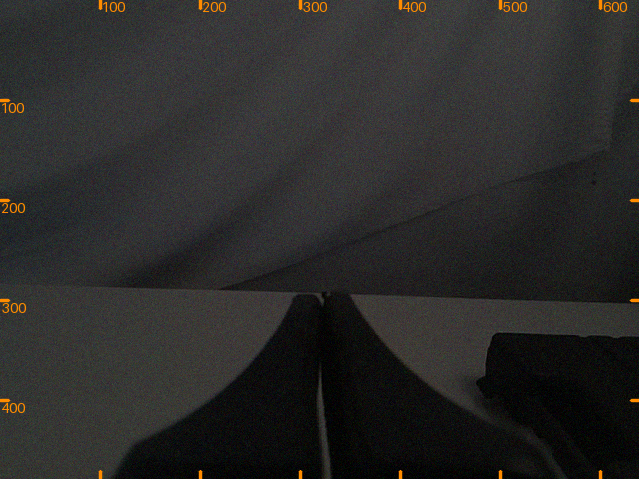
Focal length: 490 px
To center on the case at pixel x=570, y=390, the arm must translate right.
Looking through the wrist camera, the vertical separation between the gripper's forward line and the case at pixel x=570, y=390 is two hundred thirty-six millimetres down.
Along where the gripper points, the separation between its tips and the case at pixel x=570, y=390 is two hundred sixty-nine millimetres.
